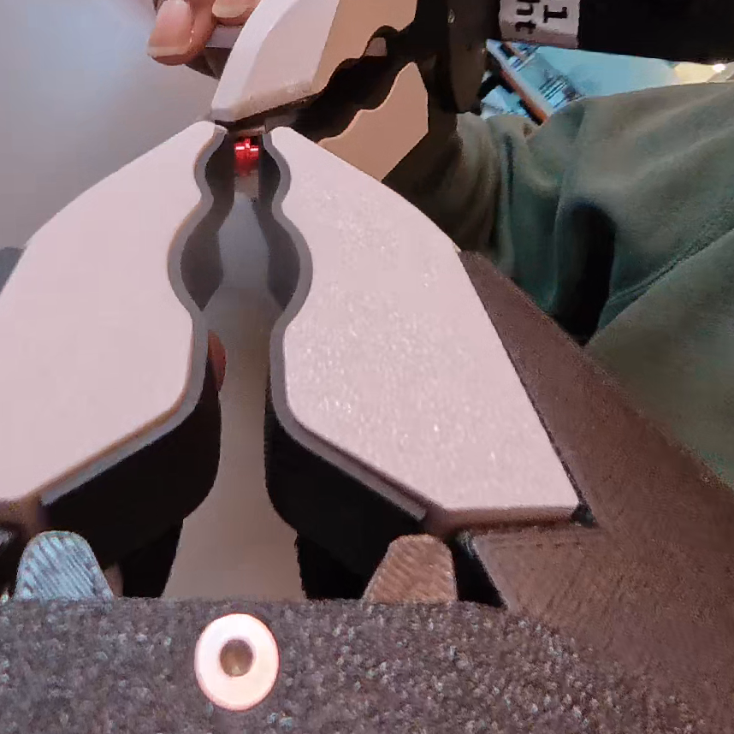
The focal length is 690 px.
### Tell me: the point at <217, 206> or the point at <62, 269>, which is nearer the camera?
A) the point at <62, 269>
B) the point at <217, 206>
A

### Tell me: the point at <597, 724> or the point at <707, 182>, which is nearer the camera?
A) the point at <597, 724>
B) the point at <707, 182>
A

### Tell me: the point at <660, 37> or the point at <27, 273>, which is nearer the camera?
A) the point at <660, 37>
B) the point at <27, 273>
B

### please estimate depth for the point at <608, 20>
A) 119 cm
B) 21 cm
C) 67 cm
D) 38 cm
B

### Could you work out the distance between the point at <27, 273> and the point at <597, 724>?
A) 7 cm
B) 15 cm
A

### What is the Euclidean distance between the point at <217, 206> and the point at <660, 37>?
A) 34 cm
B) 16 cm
B

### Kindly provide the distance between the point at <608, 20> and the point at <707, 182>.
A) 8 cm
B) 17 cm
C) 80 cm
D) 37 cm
B

